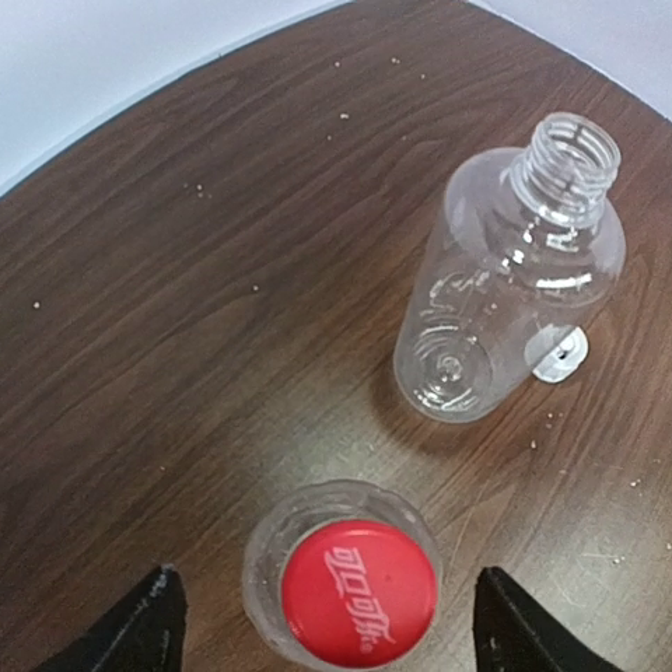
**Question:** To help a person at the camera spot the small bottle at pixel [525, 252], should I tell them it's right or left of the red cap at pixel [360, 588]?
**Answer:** right

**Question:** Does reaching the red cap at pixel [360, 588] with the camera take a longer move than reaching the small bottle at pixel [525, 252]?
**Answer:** no

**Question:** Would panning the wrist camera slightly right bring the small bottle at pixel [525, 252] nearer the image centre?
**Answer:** yes

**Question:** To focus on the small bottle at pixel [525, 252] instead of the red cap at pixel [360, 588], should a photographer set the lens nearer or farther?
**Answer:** farther

